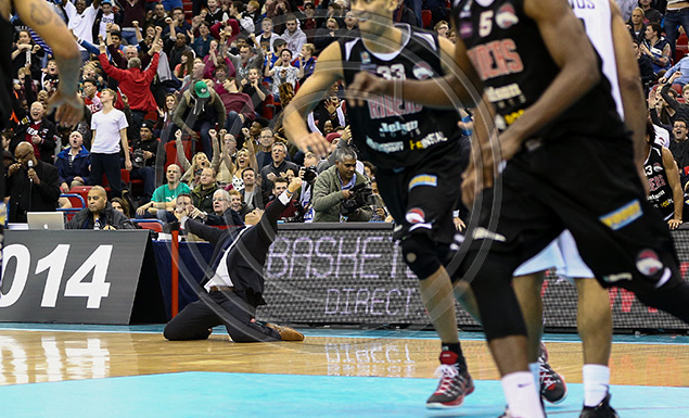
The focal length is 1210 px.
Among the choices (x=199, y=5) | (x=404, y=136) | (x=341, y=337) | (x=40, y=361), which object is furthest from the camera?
(x=199, y=5)

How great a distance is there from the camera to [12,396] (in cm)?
702

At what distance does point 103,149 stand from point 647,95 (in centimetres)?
783

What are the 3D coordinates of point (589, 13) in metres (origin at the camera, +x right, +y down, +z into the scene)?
(1.11, -0.88, 5.44)

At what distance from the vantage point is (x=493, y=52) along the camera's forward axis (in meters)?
4.67

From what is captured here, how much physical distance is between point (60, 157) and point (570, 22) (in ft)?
49.3

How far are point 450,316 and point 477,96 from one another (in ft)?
5.66

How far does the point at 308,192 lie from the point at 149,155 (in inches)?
175

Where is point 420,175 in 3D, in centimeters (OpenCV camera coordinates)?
(41, -18, 648)

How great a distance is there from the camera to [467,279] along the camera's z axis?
4.87 metres

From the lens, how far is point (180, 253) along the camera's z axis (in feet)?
45.2

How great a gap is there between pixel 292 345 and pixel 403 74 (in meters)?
5.15

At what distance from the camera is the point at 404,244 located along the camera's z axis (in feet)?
20.8

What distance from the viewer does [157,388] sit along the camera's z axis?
7428mm

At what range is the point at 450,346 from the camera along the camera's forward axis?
21.6 feet

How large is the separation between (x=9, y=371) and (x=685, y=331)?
664 cm

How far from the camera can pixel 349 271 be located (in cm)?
1283

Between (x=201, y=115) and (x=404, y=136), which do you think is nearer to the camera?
(x=404, y=136)

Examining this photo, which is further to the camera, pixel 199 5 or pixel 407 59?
pixel 199 5

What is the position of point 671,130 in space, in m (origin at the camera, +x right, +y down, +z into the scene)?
(4.22, -1.01, 15.64)

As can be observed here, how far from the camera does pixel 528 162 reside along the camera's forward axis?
15.4 ft

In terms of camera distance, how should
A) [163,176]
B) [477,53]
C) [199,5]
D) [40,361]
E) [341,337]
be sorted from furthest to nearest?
[199,5]
[163,176]
[341,337]
[40,361]
[477,53]

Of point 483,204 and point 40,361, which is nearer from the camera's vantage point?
point 483,204
